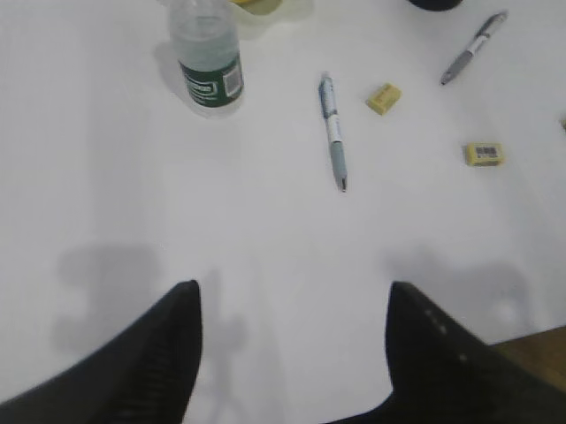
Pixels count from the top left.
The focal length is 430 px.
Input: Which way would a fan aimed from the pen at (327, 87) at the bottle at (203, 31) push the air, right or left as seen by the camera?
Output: left
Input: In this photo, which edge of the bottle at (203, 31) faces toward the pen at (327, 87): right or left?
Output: right
